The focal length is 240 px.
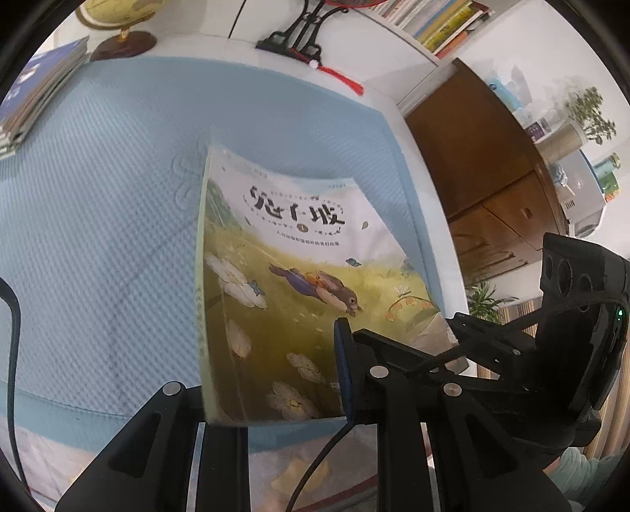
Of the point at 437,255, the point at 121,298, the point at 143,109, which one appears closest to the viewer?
the point at 121,298

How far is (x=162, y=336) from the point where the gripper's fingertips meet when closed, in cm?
11.0

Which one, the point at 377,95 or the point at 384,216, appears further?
the point at 377,95

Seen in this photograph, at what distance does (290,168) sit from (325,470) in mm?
310

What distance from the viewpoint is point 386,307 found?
0.16 metres

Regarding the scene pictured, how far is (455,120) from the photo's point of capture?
42.1cm

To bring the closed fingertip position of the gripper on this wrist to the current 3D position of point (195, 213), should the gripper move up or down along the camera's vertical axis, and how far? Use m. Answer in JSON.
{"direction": "up", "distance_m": 0.077}

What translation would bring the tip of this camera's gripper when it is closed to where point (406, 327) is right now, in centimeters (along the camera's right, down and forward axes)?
(6.4, 0.7, 1.8)

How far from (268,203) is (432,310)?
14.9 centimetres

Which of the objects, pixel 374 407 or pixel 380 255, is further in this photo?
pixel 380 255

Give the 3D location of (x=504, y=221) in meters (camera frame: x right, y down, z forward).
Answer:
(0.473, -0.102, 0.448)

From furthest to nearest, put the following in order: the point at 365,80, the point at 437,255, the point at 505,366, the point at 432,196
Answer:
the point at 365,80
the point at 432,196
the point at 437,255
the point at 505,366

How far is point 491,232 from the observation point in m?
0.51

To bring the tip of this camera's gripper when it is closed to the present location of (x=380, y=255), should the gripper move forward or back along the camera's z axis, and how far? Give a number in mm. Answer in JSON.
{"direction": "forward", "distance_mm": 65}

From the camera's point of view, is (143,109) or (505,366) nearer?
(505,366)

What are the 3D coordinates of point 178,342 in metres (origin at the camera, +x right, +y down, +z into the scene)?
(-0.096, 0.057, 0.151)

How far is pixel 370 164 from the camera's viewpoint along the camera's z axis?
0.32 m

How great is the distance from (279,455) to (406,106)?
77.3 cm

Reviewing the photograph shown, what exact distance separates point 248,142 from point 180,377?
0.23 m

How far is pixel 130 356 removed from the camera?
129 mm

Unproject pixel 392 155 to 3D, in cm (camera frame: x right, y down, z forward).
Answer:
(13.8, -18.2, 36.5)

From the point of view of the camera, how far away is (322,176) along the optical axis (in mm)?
267

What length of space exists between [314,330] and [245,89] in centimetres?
31.8

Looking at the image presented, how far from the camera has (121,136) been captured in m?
0.16

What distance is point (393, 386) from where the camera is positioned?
0.232ft

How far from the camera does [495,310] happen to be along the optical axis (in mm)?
1220

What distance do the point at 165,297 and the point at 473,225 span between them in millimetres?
585
